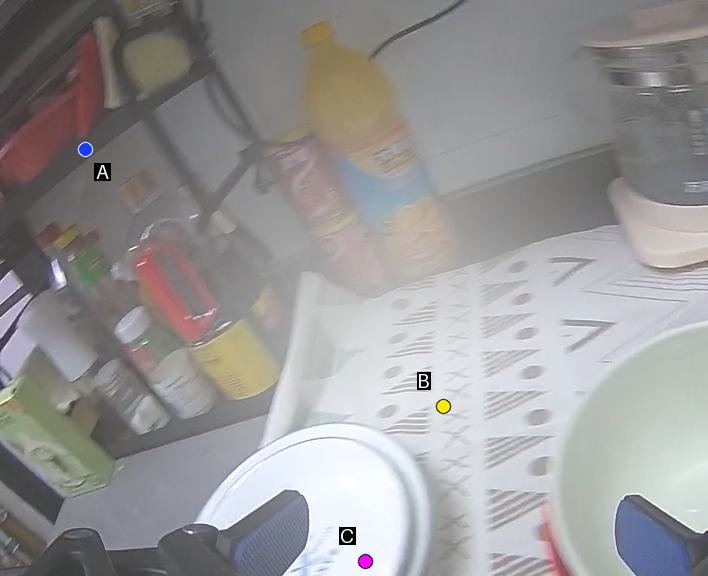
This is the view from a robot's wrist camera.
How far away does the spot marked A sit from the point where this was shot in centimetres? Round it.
~41 centimeters.
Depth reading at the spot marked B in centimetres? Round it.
~41 centimeters.
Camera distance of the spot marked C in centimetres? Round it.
~30 centimeters.
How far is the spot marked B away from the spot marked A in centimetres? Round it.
~37 centimeters.
